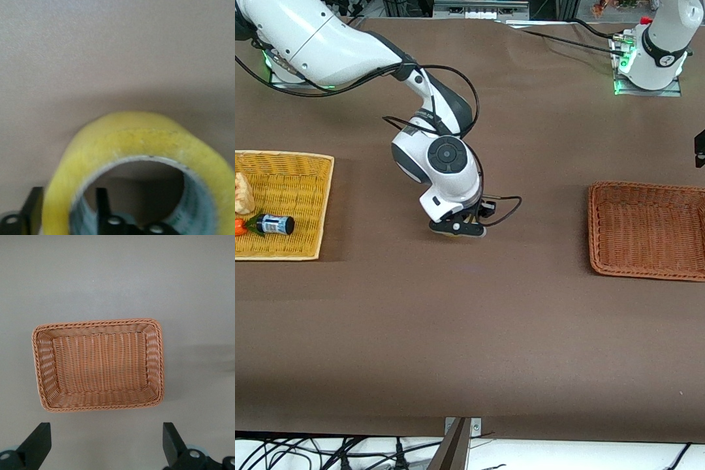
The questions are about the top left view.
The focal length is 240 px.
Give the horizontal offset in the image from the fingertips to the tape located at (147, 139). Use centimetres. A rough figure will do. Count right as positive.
+4
